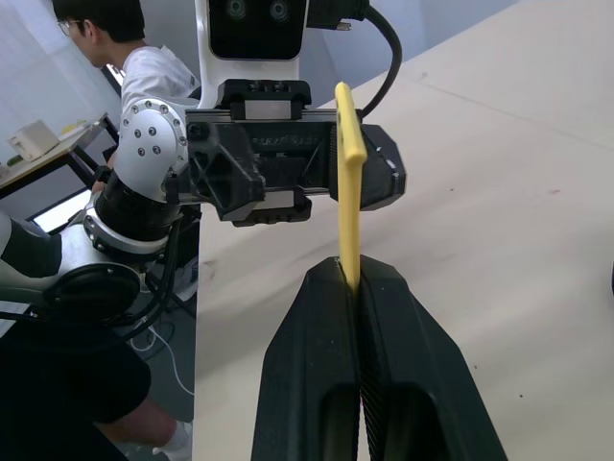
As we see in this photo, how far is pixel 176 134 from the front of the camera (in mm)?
235

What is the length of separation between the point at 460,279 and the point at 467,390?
0.227 m

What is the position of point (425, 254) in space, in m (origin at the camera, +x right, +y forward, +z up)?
(0.095, 0.303, -0.020)

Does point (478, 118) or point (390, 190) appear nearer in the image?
point (390, 190)

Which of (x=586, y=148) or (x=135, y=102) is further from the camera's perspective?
(x=586, y=148)

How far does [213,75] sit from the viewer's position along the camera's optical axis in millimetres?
171

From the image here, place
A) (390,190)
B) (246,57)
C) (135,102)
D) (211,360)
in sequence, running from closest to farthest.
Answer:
(390,190), (246,57), (135,102), (211,360)

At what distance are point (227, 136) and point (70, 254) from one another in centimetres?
21.3

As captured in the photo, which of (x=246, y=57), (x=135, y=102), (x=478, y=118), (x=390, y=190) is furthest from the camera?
(x=478, y=118)

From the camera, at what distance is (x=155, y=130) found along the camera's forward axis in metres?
0.234

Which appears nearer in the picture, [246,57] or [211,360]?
[246,57]

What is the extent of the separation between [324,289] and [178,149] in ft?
0.640

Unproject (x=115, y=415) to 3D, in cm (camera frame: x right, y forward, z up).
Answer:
(-39.4, 76.7, -37.8)

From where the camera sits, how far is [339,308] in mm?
70

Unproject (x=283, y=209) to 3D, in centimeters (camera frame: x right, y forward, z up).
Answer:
(-1.2, 18.5, 1.0)

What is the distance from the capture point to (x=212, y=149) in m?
0.144

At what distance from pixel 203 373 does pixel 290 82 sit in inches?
9.24

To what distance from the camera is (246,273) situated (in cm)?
38.1

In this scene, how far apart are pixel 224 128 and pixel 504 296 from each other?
0.206 meters

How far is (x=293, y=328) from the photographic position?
6.8cm

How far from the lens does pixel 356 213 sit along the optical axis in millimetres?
76

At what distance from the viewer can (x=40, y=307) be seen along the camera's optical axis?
0.959 feet

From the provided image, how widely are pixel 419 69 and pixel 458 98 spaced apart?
6.67 inches
